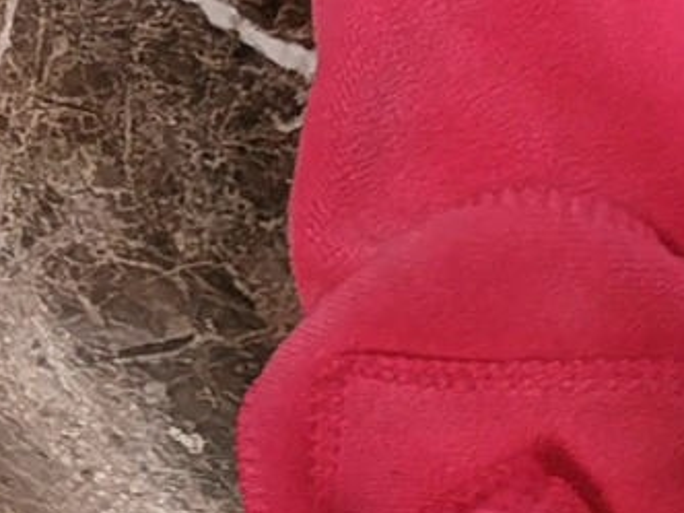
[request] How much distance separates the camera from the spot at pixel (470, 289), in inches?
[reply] 3.9 in.
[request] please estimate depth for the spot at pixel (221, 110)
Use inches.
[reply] 5.9 in.
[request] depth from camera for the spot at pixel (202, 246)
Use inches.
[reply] 5.7 in.
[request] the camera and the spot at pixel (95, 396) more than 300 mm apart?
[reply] No.
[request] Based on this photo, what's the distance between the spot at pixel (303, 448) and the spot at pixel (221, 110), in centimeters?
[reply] 8.1 cm.
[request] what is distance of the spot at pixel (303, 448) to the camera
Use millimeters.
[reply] 99 mm.
